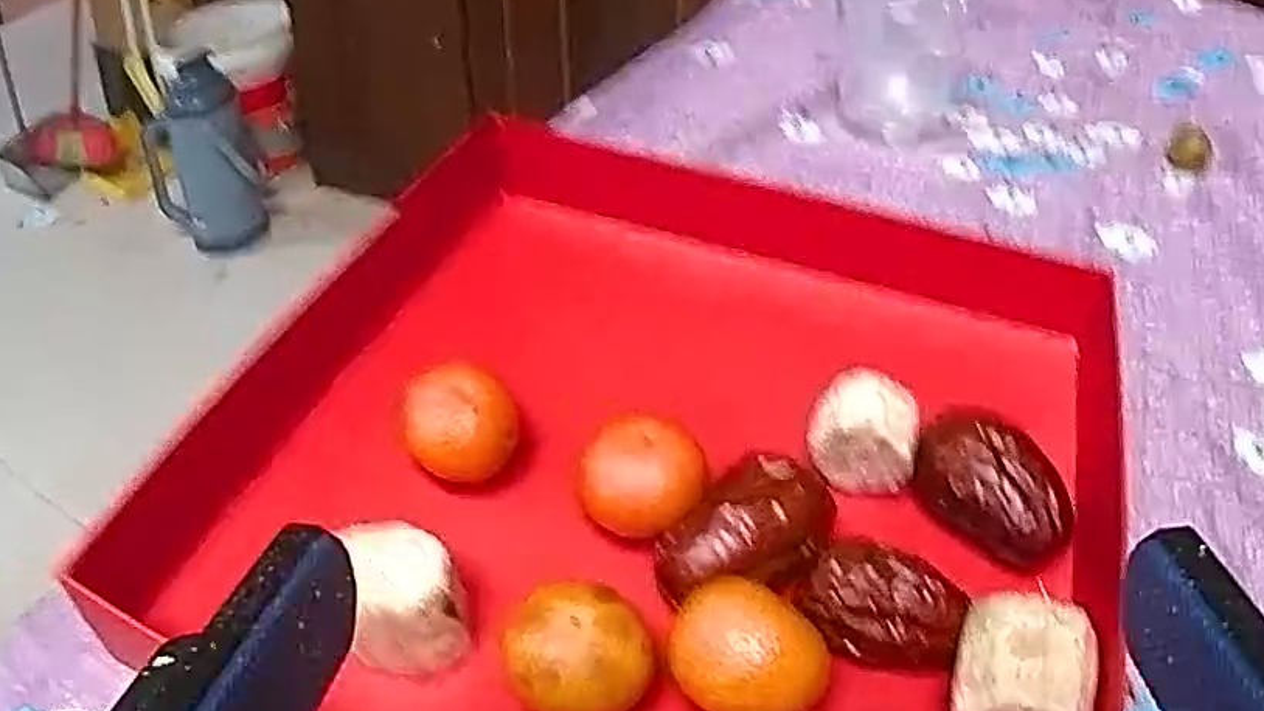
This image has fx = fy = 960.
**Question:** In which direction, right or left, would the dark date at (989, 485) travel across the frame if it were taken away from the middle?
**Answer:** Right

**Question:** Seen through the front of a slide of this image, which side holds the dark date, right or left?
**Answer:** Right

